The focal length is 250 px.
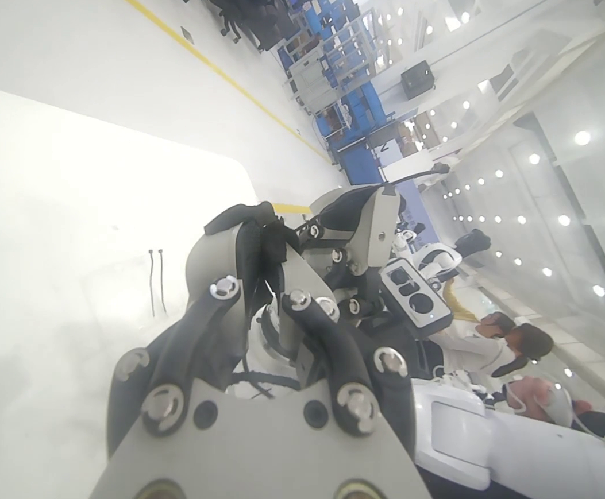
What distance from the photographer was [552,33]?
13.914 feet

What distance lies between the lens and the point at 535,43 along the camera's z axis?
4.419 meters

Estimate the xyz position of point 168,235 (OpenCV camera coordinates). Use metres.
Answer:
(-0.238, -0.026, 0.420)

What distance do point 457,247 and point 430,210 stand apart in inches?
188.22

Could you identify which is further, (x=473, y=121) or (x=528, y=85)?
(x=473, y=121)

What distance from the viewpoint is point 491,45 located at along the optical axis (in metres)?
4.561

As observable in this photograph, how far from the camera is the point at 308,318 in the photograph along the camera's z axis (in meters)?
0.090

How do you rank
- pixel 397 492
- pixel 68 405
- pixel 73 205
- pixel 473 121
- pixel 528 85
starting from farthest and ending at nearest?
pixel 473 121 → pixel 528 85 → pixel 73 205 → pixel 68 405 → pixel 397 492

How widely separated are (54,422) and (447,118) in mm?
7731

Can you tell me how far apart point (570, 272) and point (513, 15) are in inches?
186.16

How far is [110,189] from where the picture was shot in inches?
13.51

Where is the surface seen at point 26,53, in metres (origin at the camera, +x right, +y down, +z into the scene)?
(-1.118, -0.799, 0.833)

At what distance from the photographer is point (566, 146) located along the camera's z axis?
487.5cm

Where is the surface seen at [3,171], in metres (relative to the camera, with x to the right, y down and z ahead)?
(-0.331, -0.087, 0.233)

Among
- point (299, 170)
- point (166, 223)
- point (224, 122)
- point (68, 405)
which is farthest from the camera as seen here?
point (299, 170)

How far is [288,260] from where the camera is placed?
0.407 feet

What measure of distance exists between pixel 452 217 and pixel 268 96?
5.519m

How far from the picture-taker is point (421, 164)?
20.703ft

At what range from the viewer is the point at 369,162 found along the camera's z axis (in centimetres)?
600.8

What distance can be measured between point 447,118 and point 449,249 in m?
5.366

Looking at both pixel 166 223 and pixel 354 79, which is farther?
pixel 354 79

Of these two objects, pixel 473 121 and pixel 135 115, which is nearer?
pixel 135 115

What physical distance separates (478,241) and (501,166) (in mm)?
5044
